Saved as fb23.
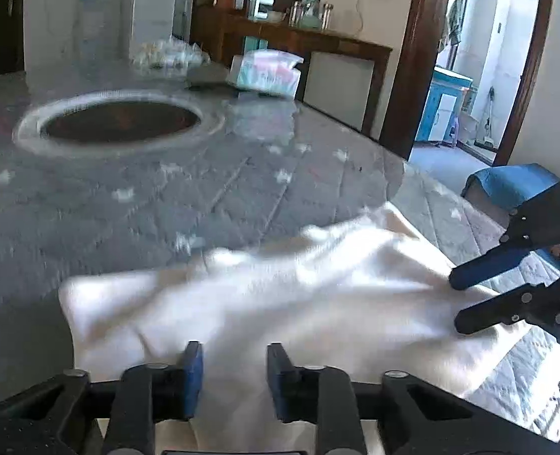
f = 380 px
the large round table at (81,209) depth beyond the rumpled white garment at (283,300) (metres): 0.076
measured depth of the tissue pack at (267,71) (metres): 0.658
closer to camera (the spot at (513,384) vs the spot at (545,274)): spot at (513,384)
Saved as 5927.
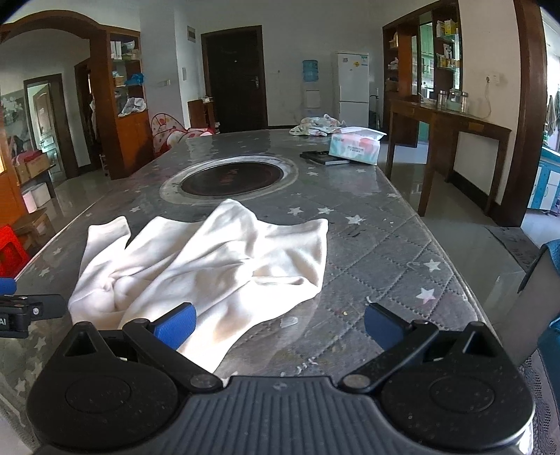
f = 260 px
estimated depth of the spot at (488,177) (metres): 1.609
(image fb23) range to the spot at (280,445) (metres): 0.138
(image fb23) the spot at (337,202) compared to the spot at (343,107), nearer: spot at (337,202)
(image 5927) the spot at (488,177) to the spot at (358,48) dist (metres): 3.149
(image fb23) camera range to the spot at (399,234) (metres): 0.285
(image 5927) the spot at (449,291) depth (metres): 0.234
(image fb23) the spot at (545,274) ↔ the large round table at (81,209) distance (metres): 0.472
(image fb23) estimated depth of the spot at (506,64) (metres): 3.205
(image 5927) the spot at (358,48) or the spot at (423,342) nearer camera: spot at (423,342)
